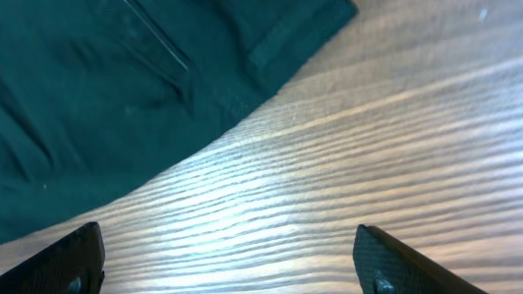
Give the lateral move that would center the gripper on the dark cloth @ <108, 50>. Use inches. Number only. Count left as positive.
3.3
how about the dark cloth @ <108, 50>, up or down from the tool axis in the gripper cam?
up
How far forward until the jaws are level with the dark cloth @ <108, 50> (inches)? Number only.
5.3
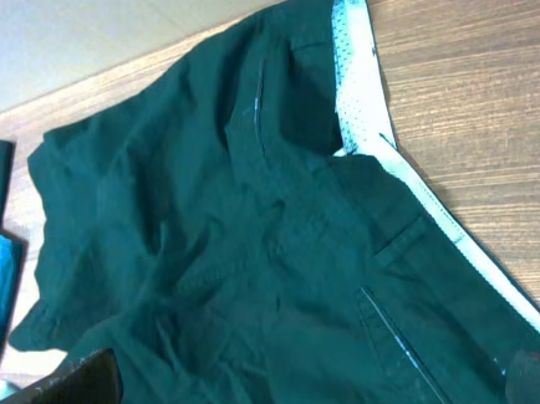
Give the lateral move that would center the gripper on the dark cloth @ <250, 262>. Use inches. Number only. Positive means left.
2.7
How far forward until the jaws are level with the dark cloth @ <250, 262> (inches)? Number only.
10.0
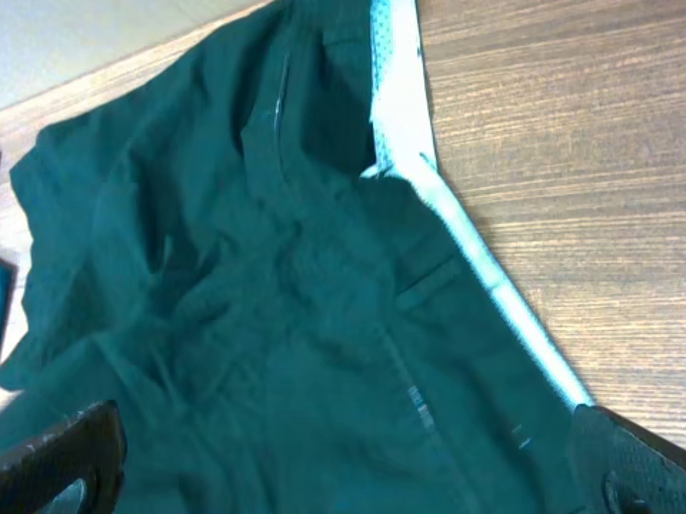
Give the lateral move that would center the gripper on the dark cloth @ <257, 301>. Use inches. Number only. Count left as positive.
3.2
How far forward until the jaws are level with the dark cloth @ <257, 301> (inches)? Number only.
10.0
